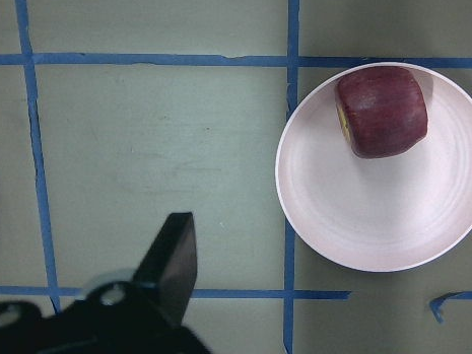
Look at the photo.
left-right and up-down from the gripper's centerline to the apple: right by 0.042 metres; up by 0.003 metres
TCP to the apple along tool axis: 0.208 metres
